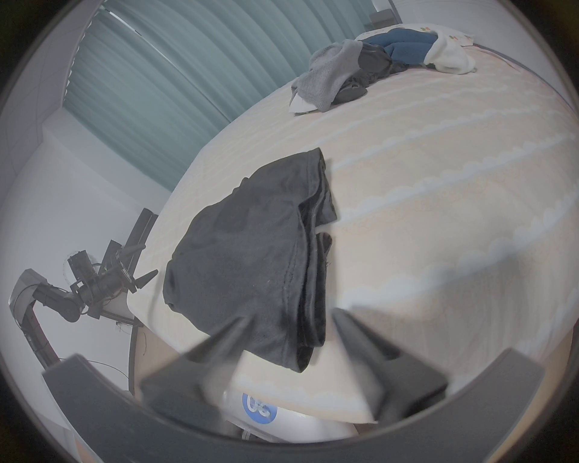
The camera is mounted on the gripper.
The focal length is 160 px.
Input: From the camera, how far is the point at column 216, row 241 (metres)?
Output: From the lens, the point at column 216, row 241 is about 0.234 metres away.
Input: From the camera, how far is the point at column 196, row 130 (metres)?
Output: From the lens, the point at column 196, row 130 is about 1.394 metres away.
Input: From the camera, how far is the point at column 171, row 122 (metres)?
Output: From the lens, the point at column 171, row 122 is about 1.246 metres away.
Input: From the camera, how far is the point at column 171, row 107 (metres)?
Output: From the lens, the point at column 171, row 107 is about 1.109 metres away.
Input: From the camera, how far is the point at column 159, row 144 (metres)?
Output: From the lens, the point at column 159, row 144 is about 1.439 metres away.
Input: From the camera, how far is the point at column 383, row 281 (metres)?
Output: From the lens, the point at column 383, row 281 is about 0.099 metres away.
